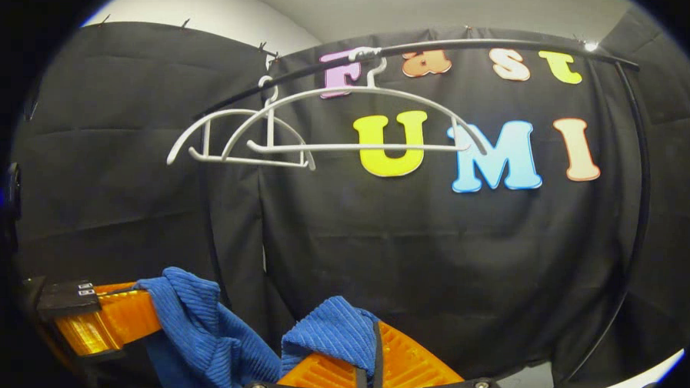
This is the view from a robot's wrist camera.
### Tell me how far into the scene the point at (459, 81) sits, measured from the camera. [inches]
Its depth is about 34.2 inches.

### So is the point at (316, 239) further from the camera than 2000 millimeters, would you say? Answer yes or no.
no

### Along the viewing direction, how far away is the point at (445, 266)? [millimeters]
Maybe 828 millimeters.

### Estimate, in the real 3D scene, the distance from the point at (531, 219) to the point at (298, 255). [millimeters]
I'd say 1008 millimeters.

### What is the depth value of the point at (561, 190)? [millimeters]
Approximately 667 millimeters.

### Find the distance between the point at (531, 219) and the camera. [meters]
Around 0.714 meters.

